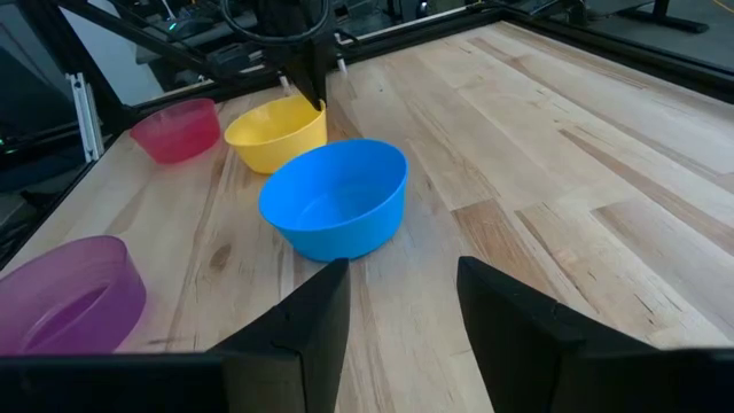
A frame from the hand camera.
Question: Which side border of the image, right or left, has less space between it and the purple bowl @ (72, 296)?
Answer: Left

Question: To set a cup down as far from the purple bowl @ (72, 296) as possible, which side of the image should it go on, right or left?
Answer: Right

